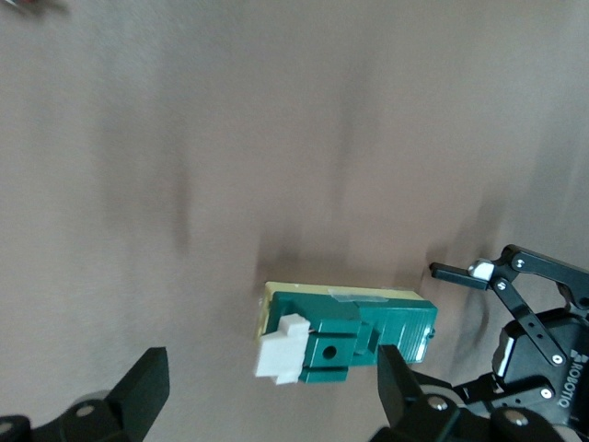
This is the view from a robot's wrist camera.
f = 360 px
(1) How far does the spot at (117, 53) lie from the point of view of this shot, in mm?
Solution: Approximately 173 mm.
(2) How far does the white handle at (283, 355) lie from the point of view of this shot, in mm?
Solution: Approximately 187 mm.
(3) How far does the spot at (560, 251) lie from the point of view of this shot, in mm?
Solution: Approximately 325 mm.
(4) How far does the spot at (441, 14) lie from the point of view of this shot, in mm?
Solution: Approximately 226 mm.
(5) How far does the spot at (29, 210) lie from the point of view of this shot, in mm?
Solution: Approximately 177 mm.
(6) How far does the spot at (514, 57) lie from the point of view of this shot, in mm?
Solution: Approximately 254 mm.
